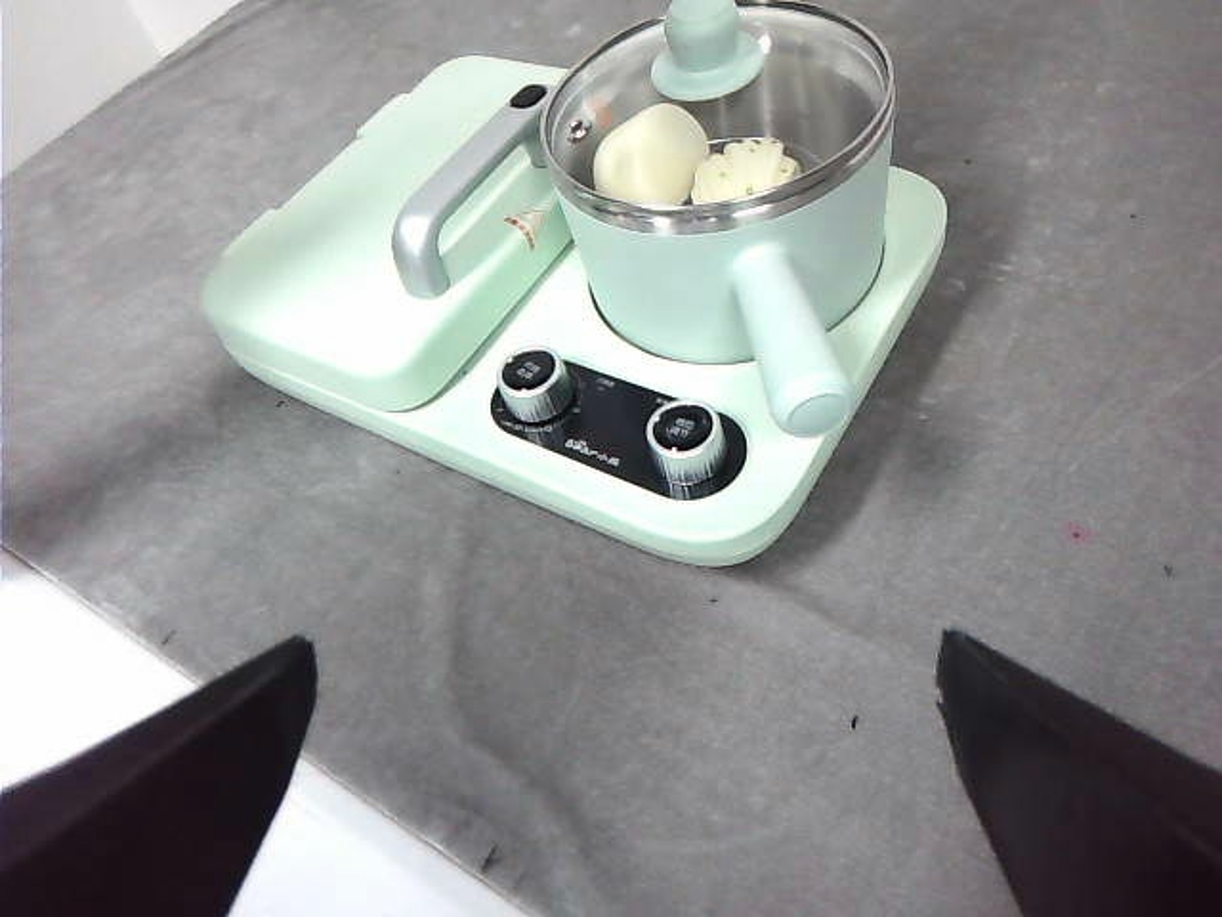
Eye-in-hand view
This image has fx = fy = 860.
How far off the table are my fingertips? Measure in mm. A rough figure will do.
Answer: 246 millimeters
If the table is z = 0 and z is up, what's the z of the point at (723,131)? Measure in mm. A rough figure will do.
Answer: 119 millimeters
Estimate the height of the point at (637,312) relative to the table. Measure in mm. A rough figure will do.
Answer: 79 millimeters
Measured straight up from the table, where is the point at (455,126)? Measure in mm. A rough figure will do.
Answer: 88 millimeters
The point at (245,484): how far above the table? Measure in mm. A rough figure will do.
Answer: 0 millimeters
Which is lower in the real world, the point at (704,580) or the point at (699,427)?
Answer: The point at (704,580)
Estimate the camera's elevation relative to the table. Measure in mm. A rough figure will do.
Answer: 361 millimeters
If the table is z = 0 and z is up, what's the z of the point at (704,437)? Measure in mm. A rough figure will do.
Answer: 72 millimeters
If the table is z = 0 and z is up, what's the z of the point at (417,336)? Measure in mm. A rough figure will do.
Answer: 85 millimeters
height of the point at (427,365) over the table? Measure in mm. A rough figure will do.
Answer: 74 millimeters
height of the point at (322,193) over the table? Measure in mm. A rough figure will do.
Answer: 86 millimeters
